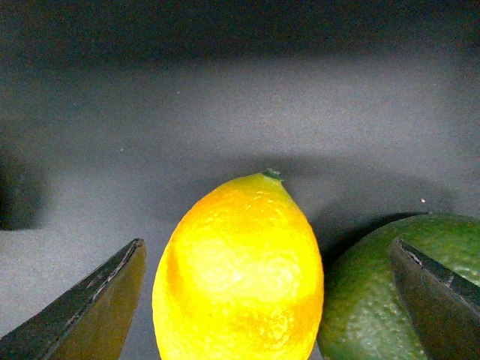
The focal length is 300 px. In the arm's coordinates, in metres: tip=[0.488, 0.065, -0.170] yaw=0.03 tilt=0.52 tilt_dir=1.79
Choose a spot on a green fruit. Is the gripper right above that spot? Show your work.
Green fruit: at (367, 293)
Going straight down, the gripper lands at: (263, 250)
Offset right in the picture ≈ 0.037 m
Offset up in the picture ≈ -0.015 m
Picture right, in the arm's axes = (cos(yaw), sin(yaw)) = (cos(0.03), sin(0.03)) = (1.000, 0.030)
Picture up, in the arm's axes = (-sin(yaw), cos(yaw)) = (-0.030, 1.000)
Move = offset right · picture right + offset up · picture up = 0.037 · (1.000, 0.030) + (-0.015) · (-0.030, 1.000) = (0.037, -0.014) m
Target = tip + move = (0.488, 0.065) + (0.037, -0.014) = (0.525, 0.051) m
Distance to move = √(0.037² + (-0.014)²) = 0.040 m
Lined up (within 0.02 m)? 0.040 ≥ 0.02, so no
